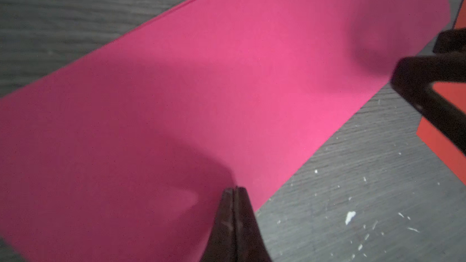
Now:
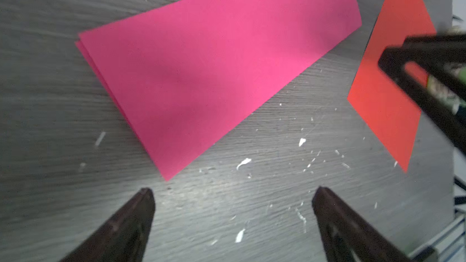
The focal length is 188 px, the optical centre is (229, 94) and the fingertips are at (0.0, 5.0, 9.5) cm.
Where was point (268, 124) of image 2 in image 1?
[297, 208]
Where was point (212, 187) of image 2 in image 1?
out of view
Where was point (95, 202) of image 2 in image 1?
out of view
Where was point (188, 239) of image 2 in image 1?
out of view
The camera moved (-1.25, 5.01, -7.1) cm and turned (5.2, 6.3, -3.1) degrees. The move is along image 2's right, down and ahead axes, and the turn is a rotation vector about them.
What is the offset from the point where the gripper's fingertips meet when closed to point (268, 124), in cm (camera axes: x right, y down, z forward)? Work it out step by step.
Match in image 1: (297, 208)
Lens distortion: small
With the camera's turn undone = (297, 208) rotated by (-5.2, -6.3, 3.1) degrees = (271, 232)
Disparity in y = 232 - 124 = 108 px
Pixels from centre = 232 - 94 = 138 px
Depth = (focal length · move down - pixels from centre · move ahead) / disparity = (188 · 5.01 - 138 · (-7.1)) / 108 = (941.88 - (-979.8)) / 108 = 1921.68 / 108 = 17.8 cm
Right of the camera = (x - centre x) · depth / focal length = (268 - 229) · 17.8 / 188 = 3.7 cm
Down from the camera = (y - centre y) · depth / focal length = (124 - 94) · 17.8 / 188 = 2.8 cm
From the fingertips = (right, down, depth) - fingertips = (3.7, 2.8, 17.8) - (0.0, 5.0, 9.5) = (3.7, -2.2, 8.3) cm
Between the fingers? no
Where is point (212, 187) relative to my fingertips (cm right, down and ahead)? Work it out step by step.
Match in image 1: out of view, so can't triangulate
Depth by eye ≈ 15.4 cm
Right of the camera ≈ -1.5 cm
Down from the camera ≈ 7.2 cm
From the fingertips = (right, down, depth) - fingertips = (-1.5, 7.2, 15.4) - (0.0, 5.0, 9.5) = (-1.5, 2.2, 5.9) cm
Between the fingers? no
